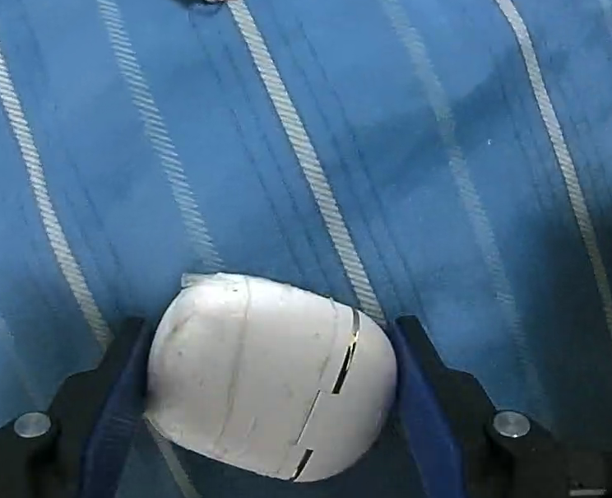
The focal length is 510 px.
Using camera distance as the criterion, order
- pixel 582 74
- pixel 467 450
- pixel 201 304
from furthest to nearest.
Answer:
pixel 582 74, pixel 201 304, pixel 467 450

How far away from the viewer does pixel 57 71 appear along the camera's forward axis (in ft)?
0.380

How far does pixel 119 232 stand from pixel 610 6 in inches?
6.25

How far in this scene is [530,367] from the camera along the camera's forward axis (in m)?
0.133

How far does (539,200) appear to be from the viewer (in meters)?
0.128

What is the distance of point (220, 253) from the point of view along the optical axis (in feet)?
0.408

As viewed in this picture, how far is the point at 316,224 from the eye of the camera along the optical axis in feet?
0.407

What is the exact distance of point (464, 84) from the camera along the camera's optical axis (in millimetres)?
123

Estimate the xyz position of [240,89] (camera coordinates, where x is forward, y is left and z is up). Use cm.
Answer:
(12.0, 1.6, 3.9)

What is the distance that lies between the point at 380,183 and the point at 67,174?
80mm

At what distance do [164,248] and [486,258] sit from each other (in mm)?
84

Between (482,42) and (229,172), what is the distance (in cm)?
7.6

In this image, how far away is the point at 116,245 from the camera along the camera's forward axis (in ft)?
0.402

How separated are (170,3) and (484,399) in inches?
4.62

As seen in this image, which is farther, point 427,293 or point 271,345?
point 427,293

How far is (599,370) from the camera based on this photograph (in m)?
0.136

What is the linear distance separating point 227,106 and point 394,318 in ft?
0.224

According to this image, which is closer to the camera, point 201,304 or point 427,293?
point 201,304

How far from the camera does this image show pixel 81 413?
0.079 metres

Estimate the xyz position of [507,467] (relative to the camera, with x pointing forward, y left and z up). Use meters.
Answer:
(0.072, -0.033, -0.036)

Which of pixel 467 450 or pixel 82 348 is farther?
pixel 82 348

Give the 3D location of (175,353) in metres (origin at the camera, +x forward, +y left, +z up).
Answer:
(0.103, 0.027, -0.022)

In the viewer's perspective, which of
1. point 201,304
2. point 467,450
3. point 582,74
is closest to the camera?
point 467,450
